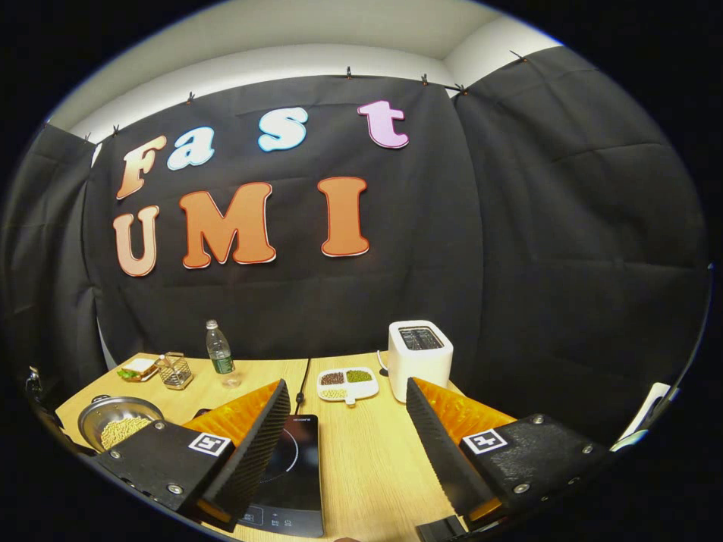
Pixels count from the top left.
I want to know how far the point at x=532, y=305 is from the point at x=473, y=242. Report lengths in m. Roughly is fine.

~0.39 m

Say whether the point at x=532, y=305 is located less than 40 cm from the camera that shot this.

nope

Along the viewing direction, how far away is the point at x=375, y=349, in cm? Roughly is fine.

~93 cm

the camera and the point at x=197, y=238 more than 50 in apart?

nope

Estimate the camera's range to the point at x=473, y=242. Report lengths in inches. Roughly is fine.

~37 in

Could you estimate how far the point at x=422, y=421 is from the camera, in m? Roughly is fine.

~0.11 m

